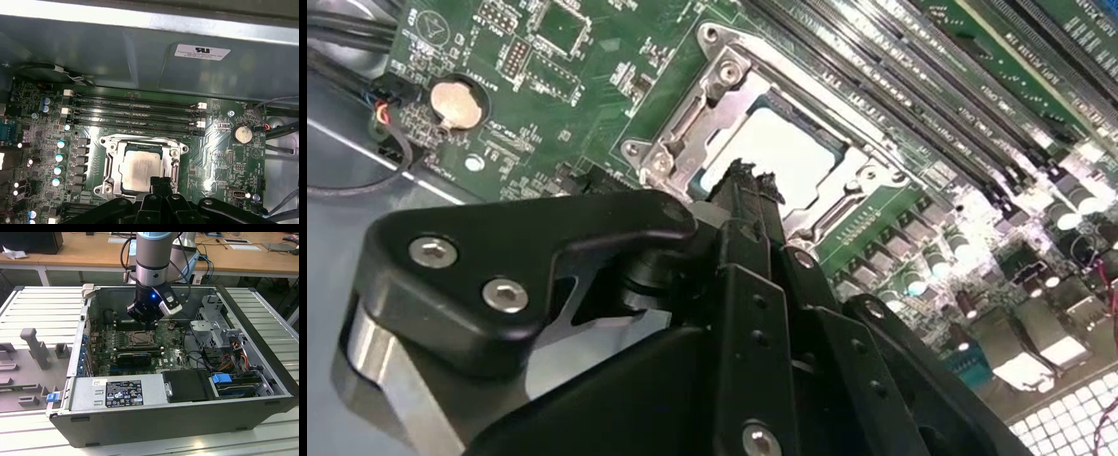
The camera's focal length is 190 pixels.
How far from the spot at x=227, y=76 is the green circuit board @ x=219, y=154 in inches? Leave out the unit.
4.1

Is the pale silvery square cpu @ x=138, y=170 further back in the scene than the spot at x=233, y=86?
yes

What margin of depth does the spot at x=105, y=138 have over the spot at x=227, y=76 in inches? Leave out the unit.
2.5

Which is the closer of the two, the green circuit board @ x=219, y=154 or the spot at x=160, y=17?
spot at x=160, y=17

